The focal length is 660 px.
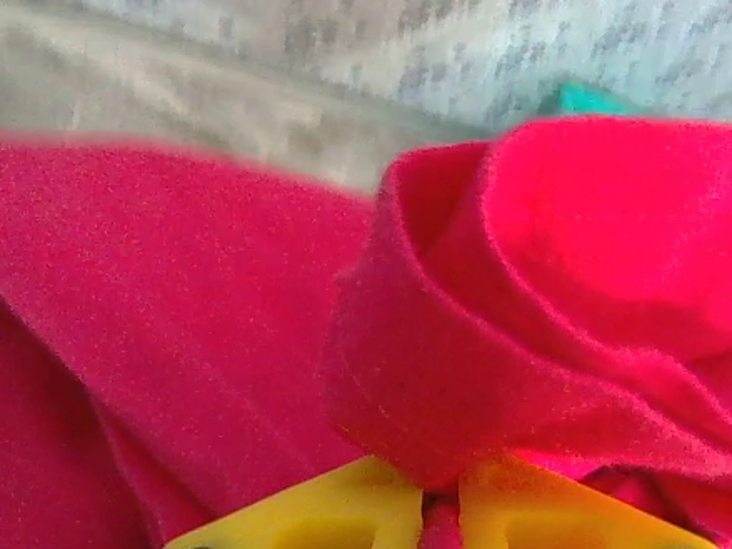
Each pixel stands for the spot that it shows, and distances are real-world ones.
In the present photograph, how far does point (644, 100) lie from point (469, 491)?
67.0 cm

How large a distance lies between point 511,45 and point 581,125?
0.487 metres

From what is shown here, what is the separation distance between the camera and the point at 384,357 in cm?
7.3

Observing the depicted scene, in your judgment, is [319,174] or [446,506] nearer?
[446,506]

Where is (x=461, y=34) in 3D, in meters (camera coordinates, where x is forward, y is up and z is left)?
(0.500, 0.189, -0.075)

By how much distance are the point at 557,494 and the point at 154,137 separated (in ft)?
1.280

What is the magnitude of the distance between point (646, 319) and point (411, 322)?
0.034 meters

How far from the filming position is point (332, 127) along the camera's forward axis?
51.7cm

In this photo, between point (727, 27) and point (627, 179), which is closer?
point (627, 179)

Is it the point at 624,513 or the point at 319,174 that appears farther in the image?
the point at 319,174

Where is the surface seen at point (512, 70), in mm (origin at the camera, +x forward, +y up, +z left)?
(562, 180, -130)

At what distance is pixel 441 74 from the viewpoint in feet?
1.813

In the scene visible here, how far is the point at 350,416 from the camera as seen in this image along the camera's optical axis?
0.077m

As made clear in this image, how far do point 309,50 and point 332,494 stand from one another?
0.466m

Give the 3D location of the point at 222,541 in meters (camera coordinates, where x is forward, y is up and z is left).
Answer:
(0.068, -0.027, 0.014)

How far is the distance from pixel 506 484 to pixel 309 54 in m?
0.470

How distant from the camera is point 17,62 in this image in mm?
376

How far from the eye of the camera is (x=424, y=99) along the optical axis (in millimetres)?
590

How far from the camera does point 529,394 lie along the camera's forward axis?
66 millimetres

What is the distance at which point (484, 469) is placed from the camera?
0.263 ft

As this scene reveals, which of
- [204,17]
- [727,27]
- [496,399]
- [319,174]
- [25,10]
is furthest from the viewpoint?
[727,27]

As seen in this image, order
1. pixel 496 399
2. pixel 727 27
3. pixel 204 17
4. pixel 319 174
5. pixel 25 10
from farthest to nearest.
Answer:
pixel 727 27, pixel 319 174, pixel 204 17, pixel 25 10, pixel 496 399

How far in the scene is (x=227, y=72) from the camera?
0.467 meters
